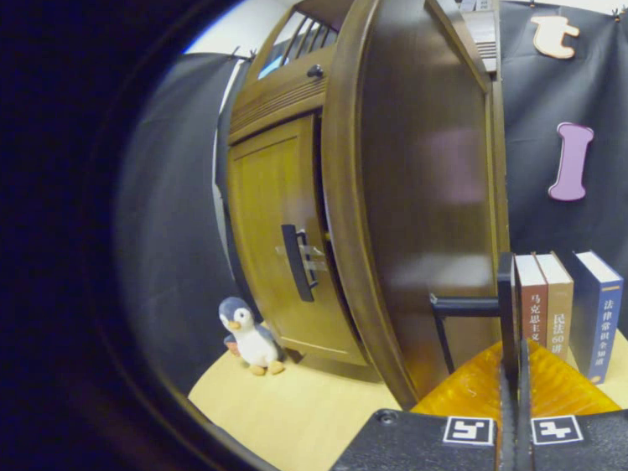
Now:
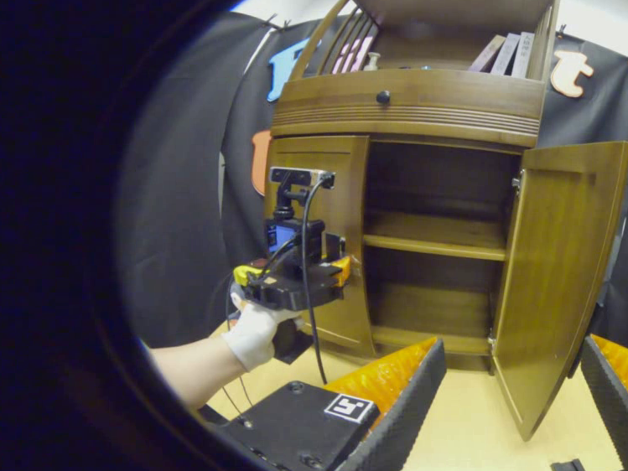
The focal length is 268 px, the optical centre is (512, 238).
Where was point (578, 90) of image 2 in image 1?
[568, 50]
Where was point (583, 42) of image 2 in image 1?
[559, 7]
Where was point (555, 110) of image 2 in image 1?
[550, 74]
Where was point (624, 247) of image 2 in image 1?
out of view
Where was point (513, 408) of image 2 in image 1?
hidden
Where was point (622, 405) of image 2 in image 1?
on the gripper
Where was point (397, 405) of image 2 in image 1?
on the gripper
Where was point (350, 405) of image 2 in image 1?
on the gripper
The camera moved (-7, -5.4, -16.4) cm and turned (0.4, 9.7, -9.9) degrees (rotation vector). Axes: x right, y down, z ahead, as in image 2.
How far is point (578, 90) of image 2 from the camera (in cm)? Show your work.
Same point in image 1: (568, 50)
Lens distortion: too large to triangulate
Depth by eye ≈ 107.4 cm
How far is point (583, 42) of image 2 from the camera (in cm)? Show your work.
Same point in image 1: (559, 7)
Lens distortion: too large to triangulate
Depth by eye ≈ 106.1 cm
